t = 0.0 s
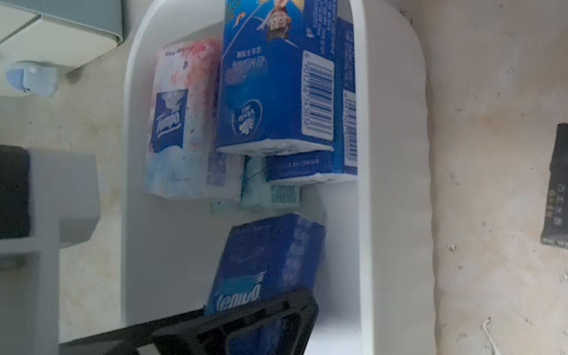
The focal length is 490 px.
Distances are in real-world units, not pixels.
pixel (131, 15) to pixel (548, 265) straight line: 371mm
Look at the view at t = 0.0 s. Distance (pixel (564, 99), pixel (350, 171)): 106mm
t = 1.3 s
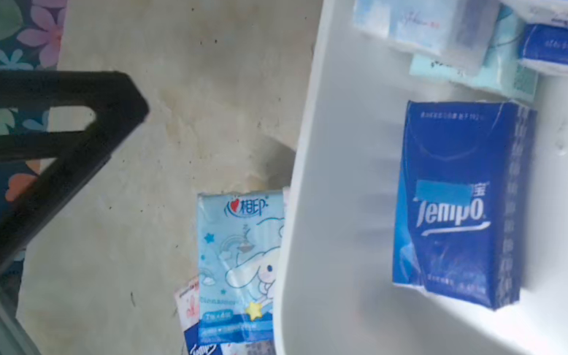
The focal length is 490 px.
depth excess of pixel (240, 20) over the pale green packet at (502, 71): 178mm
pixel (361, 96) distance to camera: 197mm
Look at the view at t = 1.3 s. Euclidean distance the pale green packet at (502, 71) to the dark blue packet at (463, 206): 49mm
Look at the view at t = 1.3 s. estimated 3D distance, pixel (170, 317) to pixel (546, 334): 284mm
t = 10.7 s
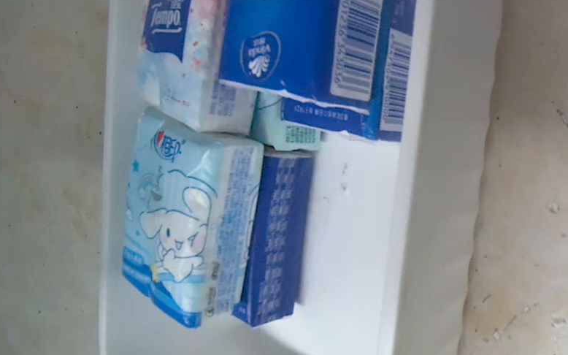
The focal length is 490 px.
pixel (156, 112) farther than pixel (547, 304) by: 70mm
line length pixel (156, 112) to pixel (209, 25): 47mm
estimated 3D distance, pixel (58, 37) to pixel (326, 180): 290mm
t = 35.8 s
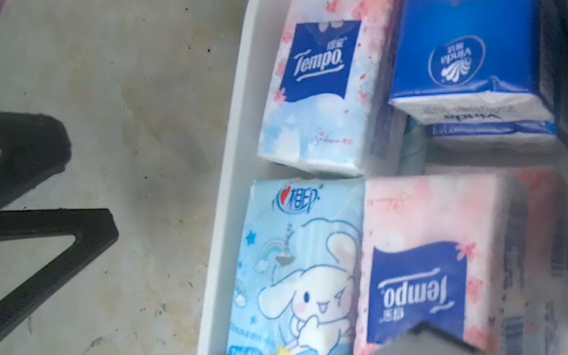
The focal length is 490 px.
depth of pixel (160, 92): 349mm
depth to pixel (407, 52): 157mm
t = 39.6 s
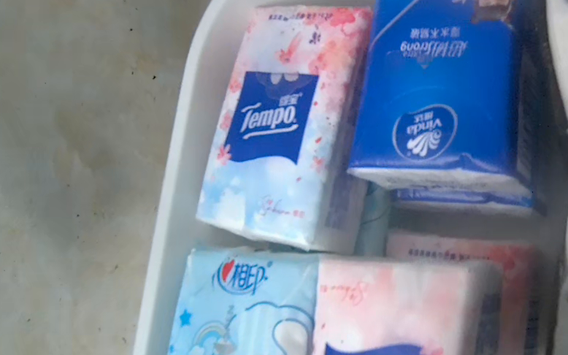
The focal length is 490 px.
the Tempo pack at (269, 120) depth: 166mm
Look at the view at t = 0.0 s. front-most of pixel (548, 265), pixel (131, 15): pixel (548, 265)
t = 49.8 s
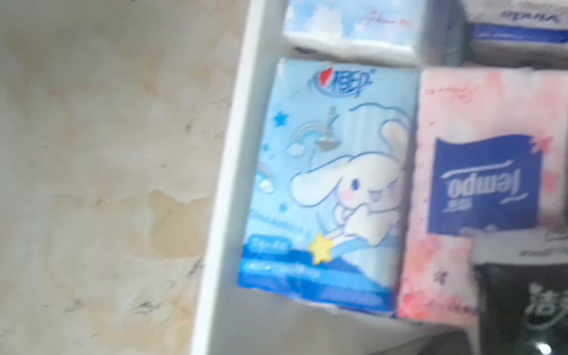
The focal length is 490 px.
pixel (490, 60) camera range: 165mm
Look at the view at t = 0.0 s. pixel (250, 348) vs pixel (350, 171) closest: pixel (250, 348)
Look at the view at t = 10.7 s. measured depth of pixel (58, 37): 447mm
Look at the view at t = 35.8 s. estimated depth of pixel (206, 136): 315mm
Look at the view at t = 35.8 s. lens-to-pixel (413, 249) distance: 143mm
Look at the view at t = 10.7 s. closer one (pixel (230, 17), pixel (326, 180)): pixel (230, 17)
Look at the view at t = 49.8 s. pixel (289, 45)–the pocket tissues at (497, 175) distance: 84mm
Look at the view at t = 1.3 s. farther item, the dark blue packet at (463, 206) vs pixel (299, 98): pixel (299, 98)
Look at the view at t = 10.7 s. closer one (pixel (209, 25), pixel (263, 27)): pixel (263, 27)
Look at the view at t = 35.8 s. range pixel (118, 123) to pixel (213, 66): 82mm
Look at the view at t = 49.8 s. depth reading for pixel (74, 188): 287mm
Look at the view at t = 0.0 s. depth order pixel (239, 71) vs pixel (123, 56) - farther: pixel (123, 56)
